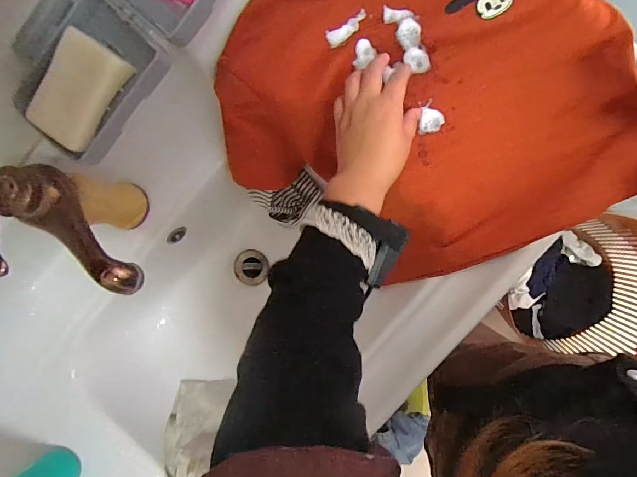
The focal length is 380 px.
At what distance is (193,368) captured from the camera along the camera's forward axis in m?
0.645

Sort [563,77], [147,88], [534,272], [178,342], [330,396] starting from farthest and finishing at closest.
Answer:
[534,272]
[178,342]
[563,77]
[147,88]
[330,396]

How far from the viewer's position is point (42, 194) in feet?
1.209

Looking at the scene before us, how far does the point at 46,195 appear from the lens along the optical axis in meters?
0.370

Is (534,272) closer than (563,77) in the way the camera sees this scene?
No

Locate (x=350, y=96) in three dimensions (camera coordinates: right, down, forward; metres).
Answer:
(0.034, -0.147, 0.386)

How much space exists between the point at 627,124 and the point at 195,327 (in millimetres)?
643

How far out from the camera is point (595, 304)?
1.074m

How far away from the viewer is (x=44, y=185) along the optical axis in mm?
366

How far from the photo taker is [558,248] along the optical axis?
1097 millimetres

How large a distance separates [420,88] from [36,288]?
556 millimetres

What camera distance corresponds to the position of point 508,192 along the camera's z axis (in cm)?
41.7

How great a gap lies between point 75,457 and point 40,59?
51.8cm

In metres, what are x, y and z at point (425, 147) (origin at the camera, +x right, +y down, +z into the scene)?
(0.130, -0.109, 0.444)

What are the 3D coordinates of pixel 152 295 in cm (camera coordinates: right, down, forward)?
(-24.7, 8.6, 58.2)

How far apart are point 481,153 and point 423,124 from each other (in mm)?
77

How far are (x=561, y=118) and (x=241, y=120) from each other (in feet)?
1.178

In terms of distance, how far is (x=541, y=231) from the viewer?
40.4 centimetres

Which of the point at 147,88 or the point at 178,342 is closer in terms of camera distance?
the point at 147,88

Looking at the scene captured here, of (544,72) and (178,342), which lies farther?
(178,342)

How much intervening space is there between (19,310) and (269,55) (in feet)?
1.490

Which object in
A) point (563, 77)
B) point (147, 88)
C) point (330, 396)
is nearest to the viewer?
point (330, 396)

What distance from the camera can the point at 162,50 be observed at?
34.0 cm
